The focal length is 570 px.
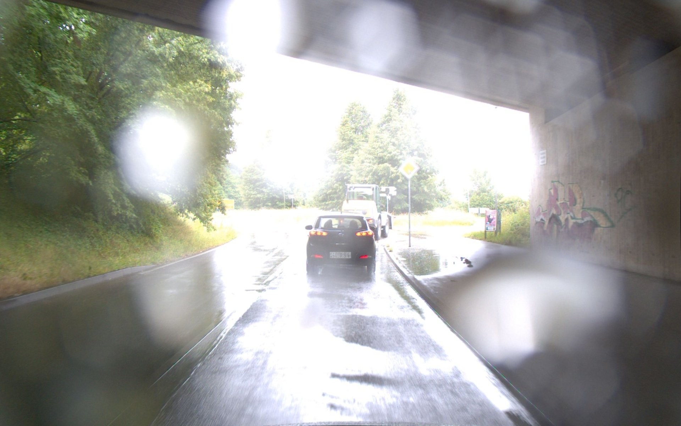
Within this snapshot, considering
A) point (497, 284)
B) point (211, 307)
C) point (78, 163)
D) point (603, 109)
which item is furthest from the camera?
point (78, 163)

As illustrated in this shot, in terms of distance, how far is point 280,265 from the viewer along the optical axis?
15.4 meters

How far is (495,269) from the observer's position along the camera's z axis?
43.8 feet

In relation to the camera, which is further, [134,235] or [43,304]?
[134,235]

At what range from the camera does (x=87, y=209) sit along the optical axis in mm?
19329

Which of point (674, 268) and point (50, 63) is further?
point (50, 63)

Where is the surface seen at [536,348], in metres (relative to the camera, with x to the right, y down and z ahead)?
(1.97, 1.37, 5.95)

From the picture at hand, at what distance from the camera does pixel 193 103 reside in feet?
52.6

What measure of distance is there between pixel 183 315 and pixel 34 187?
1246 centimetres

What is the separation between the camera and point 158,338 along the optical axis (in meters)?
6.73

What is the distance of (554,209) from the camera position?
16.9 metres

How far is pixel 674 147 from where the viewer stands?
36.2 ft

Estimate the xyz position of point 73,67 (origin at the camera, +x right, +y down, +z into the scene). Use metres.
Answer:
(-7.07, -3.50, 14.86)

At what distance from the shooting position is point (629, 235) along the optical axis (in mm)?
12674

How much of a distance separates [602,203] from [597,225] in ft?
1.88

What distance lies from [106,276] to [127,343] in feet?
21.3

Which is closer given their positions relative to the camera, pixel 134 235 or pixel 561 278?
pixel 561 278

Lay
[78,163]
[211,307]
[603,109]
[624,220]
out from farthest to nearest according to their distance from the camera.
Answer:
[78,163] > [603,109] > [624,220] > [211,307]

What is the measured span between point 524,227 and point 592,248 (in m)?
7.65

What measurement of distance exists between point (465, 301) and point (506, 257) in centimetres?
747

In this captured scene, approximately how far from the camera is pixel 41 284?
1010cm

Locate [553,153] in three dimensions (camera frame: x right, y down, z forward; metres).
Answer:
(6.13, -1.57, 16.95)

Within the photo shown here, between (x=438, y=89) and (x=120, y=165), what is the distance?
1052cm
